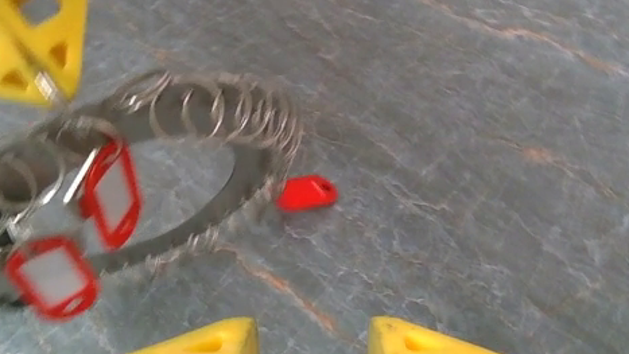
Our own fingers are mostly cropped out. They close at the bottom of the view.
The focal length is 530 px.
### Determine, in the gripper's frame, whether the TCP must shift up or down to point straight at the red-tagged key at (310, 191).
Move down.

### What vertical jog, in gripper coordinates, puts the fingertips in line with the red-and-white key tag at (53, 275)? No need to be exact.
Shift 0.05 meters down.

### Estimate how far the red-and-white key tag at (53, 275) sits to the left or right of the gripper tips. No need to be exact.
Something like 0.09 meters left.

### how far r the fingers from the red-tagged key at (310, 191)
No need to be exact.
Estimated at 0.21 meters.

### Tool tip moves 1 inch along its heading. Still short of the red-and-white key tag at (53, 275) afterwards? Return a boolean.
true

